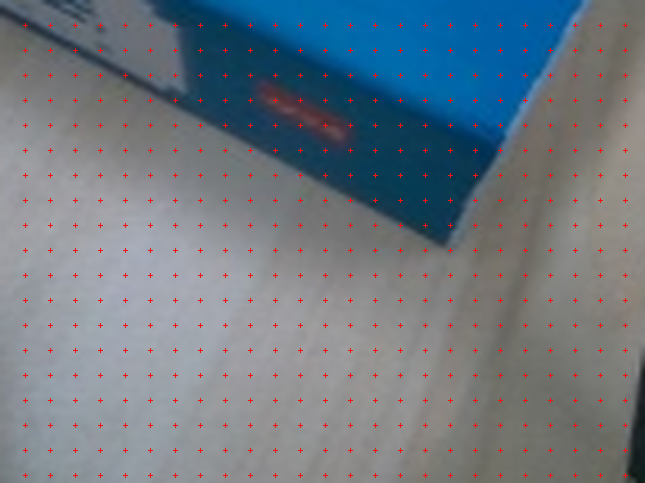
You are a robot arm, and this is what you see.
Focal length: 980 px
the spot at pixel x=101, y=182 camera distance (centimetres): 11.8
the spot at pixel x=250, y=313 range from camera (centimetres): 11.3
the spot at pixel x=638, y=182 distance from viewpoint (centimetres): 12.6
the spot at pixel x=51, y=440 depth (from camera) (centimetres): 10.5
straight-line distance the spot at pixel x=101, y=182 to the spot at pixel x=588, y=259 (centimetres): 5.9
